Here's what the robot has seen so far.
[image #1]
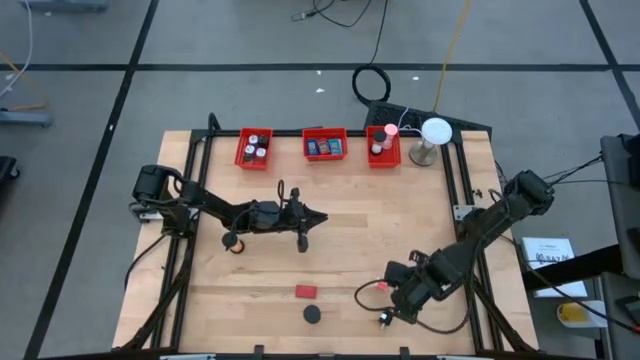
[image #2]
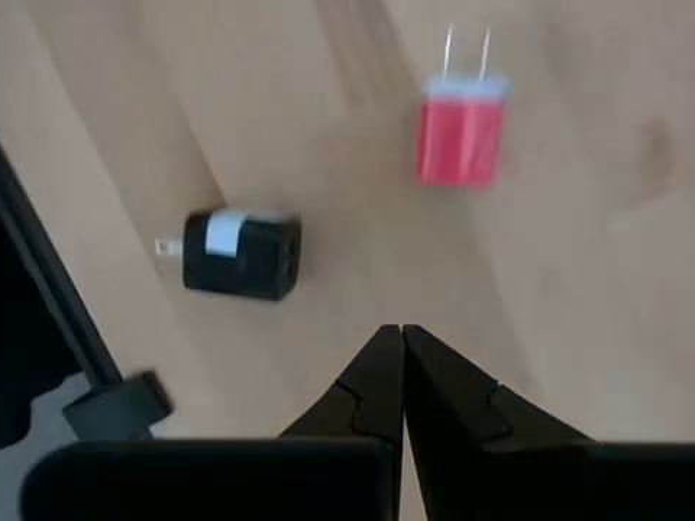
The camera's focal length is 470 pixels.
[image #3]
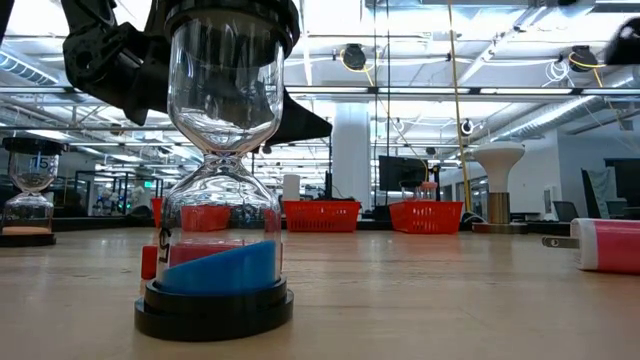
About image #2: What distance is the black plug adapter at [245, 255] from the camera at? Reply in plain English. It's roughly 0.18 m from the lens.
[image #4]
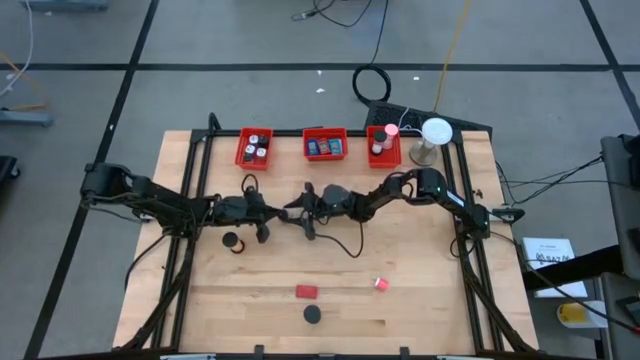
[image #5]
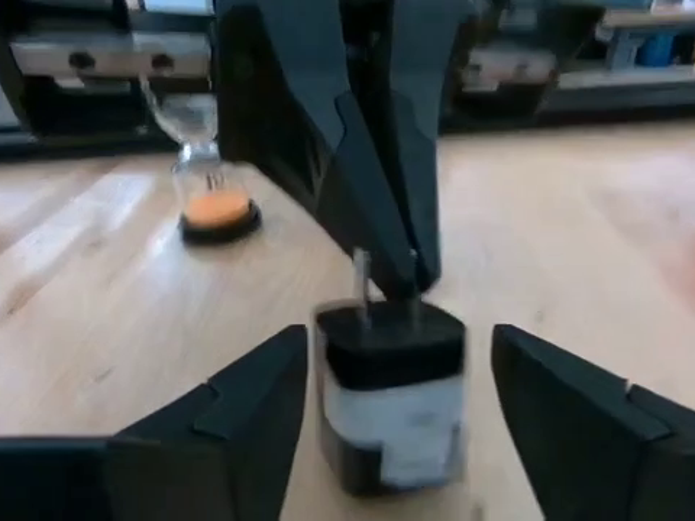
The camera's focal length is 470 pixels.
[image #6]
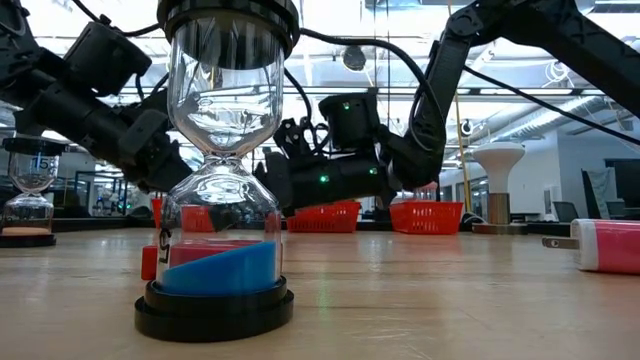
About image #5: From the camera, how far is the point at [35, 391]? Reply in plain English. Estimated at 0.17 m.
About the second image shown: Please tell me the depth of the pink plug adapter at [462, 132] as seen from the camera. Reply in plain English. The depth is 0.16 m.
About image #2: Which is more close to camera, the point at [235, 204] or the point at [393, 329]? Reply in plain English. The point at [393, 329] is closest.
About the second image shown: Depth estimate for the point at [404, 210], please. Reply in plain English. Roughly 0.20 m.
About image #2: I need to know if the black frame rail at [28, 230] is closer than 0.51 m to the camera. yes
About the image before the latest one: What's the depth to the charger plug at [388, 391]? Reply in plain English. Depth: 0.10 m.
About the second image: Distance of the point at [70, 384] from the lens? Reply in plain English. I'd estimate 0.25 m.
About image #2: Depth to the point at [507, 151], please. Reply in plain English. 0.18 m, roughly.
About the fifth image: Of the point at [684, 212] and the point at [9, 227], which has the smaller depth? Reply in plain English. Looks like the point at [684, 212].
